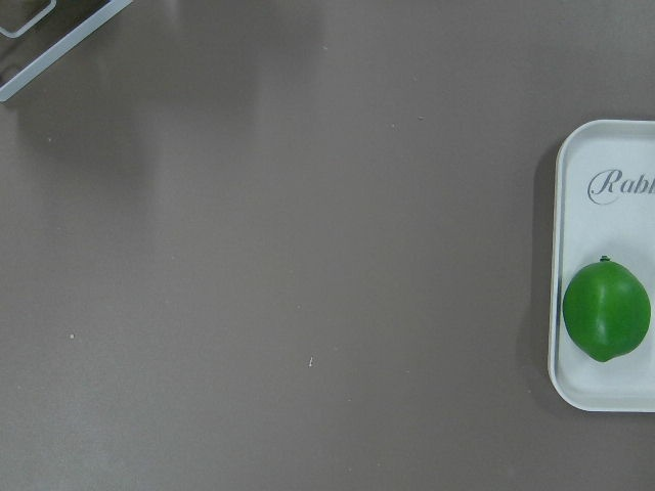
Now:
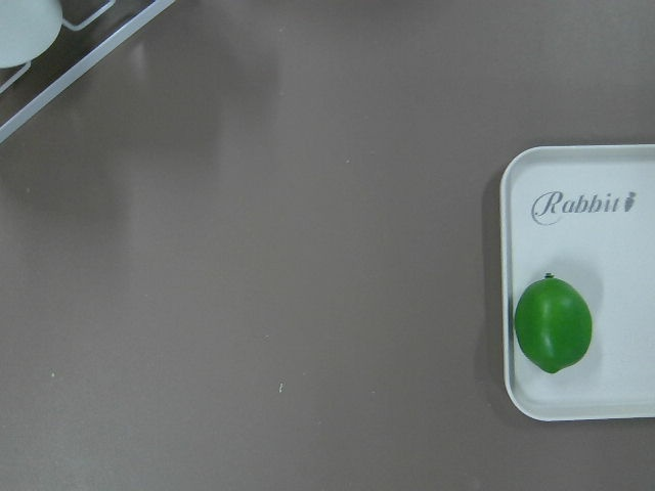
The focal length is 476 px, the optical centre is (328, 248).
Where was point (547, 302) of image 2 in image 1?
[603, 286]
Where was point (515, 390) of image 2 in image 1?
[558, 377]
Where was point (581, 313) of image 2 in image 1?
[640, 300]
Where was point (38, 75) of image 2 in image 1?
[64, 15]
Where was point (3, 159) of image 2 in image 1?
[24, 104]
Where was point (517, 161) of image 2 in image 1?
[576, 134]
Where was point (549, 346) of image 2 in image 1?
[603, 333]
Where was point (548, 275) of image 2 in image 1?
[603, 258]
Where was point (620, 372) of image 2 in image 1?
out of view
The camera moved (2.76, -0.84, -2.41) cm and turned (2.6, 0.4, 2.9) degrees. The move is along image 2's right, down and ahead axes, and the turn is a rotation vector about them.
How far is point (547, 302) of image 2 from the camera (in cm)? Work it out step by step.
Match in image 1: (603, 286)
Lens distortion: small
With the camera's turn undone = (603, 286) rotated by (-2.6, -0.4, -2.9) degrees = (602, 294)
Parallax in x = 602 - 547 = 55 px
Pixels from centre = 602 - 328 = 274 px
Depth = (focal length × move right - pixels from centre × move ahead) / parallax = (476 × 2.76 - 274 × (-2.41)) / 55 = (1313.76 - (-660.34)) / 55 = 1974.1 / 55 = 35.9 cm
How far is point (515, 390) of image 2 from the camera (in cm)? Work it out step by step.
Match in image 1: (558, 377)
Lens distortion: small
With the camera's turn undone = (558, 377) rotated by (-2.6, -0.4, -2.9) degrees = (564, 388)
Parallax in x = 564 - 515 = 49 px
Pixels from centre = 564 - 328 = 236 px
Depth = (focal length × move right - pixels from centre × move ahead) / parallax = (476 × 2.76 - 236 × (-2.41)) / 49 = (1313.76 - (-568.76)) / 49 = 1882.52 / 49 = 38.4 cm
